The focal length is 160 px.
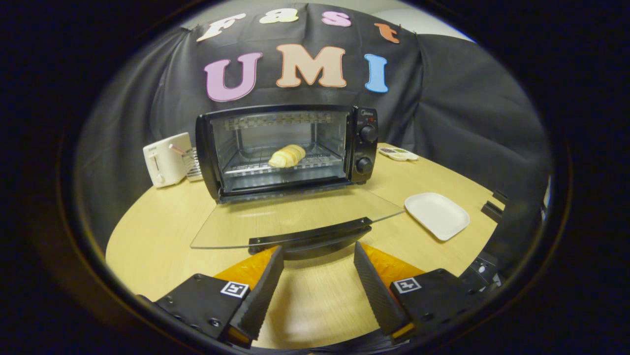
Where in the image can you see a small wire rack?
(193,164)

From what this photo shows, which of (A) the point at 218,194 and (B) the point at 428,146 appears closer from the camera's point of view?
(A) the point at 218,194

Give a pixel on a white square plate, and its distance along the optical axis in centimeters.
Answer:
(436, 215), 25.6 centimeters

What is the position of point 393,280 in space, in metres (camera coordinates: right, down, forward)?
(0.047, 0.070, 0.076)

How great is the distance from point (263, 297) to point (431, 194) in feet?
1.278

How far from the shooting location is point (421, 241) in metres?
0.205

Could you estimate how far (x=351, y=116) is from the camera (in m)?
0.286

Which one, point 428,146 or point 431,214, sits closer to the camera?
point 431,214

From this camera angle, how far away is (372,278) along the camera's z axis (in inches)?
3.40

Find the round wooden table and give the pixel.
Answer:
(163, 231)

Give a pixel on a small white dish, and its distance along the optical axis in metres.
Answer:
(397,153), 0.623 metres

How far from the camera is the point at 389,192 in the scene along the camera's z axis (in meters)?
0.352

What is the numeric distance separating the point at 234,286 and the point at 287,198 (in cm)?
25.2

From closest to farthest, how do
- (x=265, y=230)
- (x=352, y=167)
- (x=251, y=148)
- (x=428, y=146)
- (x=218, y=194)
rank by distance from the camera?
1. (x=265, y=230)
2. (x=218, y=194)
3. (x=352, y=167)
4. (x=251, y=148)
5. (x=428, y=146)

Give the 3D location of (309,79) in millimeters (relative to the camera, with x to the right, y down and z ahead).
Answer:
(-41, -570, 619)

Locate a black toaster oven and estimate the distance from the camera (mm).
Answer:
(287, 147), 302 mm

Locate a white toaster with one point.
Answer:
(164, 160)

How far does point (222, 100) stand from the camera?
562 mm

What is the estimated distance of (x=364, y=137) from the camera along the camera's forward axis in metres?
0.304

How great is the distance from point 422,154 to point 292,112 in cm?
106.6

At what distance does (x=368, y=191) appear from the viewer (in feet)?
1.160

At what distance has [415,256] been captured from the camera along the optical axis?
0.590ft

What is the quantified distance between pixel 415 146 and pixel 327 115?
974 millimetres
